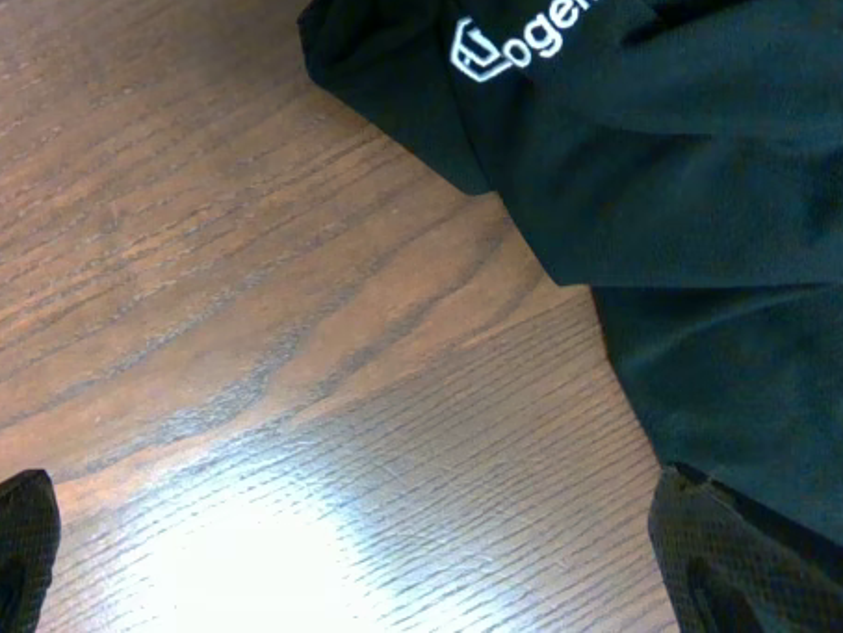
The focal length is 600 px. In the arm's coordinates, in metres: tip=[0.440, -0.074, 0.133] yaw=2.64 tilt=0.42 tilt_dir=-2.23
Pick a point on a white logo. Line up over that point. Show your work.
White logo: at (479, 60)
Where the gripper would land: (324, 381)
Error right in the image ≈ 0.049 m
Error up in the image ≈ 0.112 m
Image right, in the arm's axes = (cos(yaw), sin(yaw)) = (cos(2.64), sin(2.64)) = (-0.877, 0.481)
Image up, in the arm's axes = (-sin(yaw), cos(yaw)) = (-0.481, -0.877)
Move = error right * image right + error up * image up = 0.049 * (-0.877, 0.481) + 0.112 * (-0.481, -0.877) = (-0.097, -0.075) m
Goal = tip + move = (0.440, -0.074) + (-0.097, -0.075) = (0.343, -0.149) m
Distance to move = sqrt((-0.097)^2 + (-0.075)^2) = 0.123 m
Lined up to begin with (within 0.02 m)? 0.123 >= 0.02, so no
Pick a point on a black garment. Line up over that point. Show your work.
Black garment: at (708, 153)
Where the gripper would land: (324, 381)
Error right in the image ≈ 0.130 m
Error up in the image ≈ 0.084 m
Image right, in the arm's axes = (cos(yaw), sin(yaw)) = (cos(2.64), sin(2.64)) = (-0.877, 0.481)
Image up, in the arm's axes = (-sin(yaw), cos(yaw)) = (-0.481, -0.877)
Move = error right * image right + error up * image up = 0.130 * (-0.877, 0.481) + 0.084 * (-0.481, -0.877) = (-0.154, -0.011) m
Goal = tip + move = (0.440, -0.074) + (-0.154, -0.011) = (0.286, -0.085) m
Distance to move = sqrt((-0.154)^2 + (-0.011)^2) = 0.154 m
Lined up to begin with (within 0.02 m)? 0.154 >= 0.02, so no
